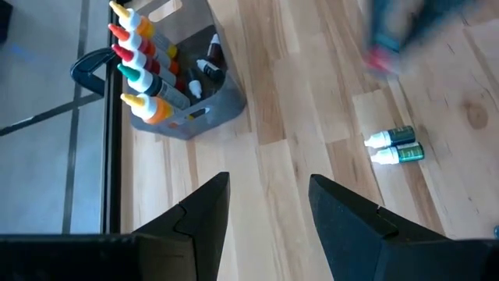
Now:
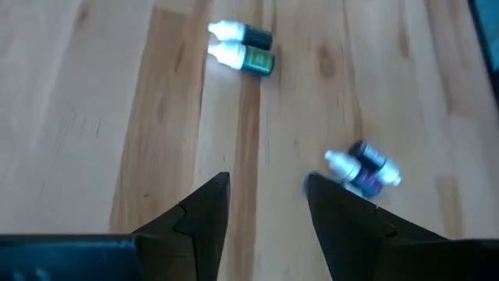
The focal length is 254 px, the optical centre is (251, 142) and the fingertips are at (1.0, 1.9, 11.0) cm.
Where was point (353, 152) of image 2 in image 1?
out of view
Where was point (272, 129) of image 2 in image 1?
[444, 195]
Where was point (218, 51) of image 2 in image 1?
[378, 158]
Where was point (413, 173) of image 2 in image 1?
out of view
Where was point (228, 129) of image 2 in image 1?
[409, 208]
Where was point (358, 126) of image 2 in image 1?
out of view
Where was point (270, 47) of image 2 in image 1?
[414, 137]
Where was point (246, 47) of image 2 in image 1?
[396, 148]
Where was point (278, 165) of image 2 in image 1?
[462, 223]
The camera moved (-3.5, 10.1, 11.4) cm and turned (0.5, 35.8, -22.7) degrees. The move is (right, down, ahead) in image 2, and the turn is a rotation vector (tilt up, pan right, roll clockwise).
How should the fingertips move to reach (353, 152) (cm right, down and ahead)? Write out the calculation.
Match in image 1: out of view, so can't triangulate
Depth by eye ≈ 20.3 cm
Right of the camera = (x - centre x) * depth / focal length = (353 - 251) * 20.3 / 254 = 8.2 cm
Down from the camera = (y - centre y) * depth / focal length = (152 - 142) * 20.3 / 254 = 0.8 cm
Offset = (right, down, depth) - fingertips = (8.2, 0.8, 20.3) - (1.0, 1.9, 11.0) = (7.2, -1.1, 9.3) cm
Between the fingers? no
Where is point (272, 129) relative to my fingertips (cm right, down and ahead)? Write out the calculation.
Match in image 1: (444, 195)
Lens distortion: small
Corrected for the turn = (444, 195) rotated by (-0.5, -35.8, 22.7) degrees = (233, 217)
Disparity in y = 217 - 129 = 88 px
Pixels from centre = 217 - 142 = 75 px
Depth = (focal length * move down - pixels from centre * move ahead) / disparity = (254 * 10.1 - 75 * 11.4) / 88 = (2565.4 - 855) / 88 = 1710.4 / 88 = 19.4 cm
Right of the camera = (x - centre x) * depth / focal length = (272 - 251) * 19.4 / 254 = 1.6 cm
Down from the camera = (y - centre y) * depth / focal length = (129 - 142) * 19.4 / 254 = -1.0 cm
Offset = (right, down, depth) - fingertips = (1.6, -1.0, 19.4) - (1.0, 1.9, 11.0) = (0.6, -2.9, 8.4) cm
Between the fingers? no
